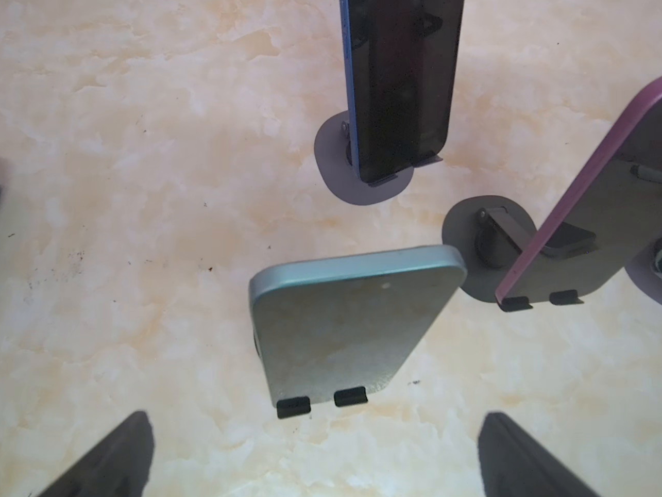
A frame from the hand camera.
Let me know the depth of pixel (589, 495).
=> Somewhere near 6.8 centimeters.
Pixel (140, 458) or pixel (286, 39), which one's closer?
=> The closer one is pixel (140, 458).
From the camera, how far is pixel (578, 399)?
=> 27.0 centimeters, roughly.
